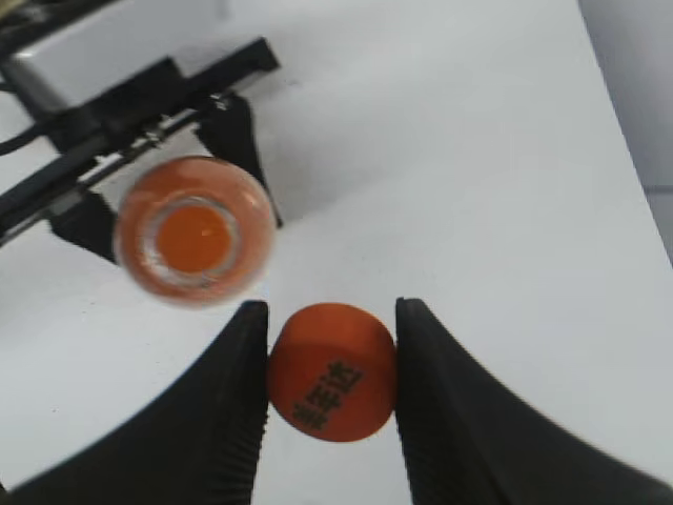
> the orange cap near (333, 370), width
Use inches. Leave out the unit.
1.1
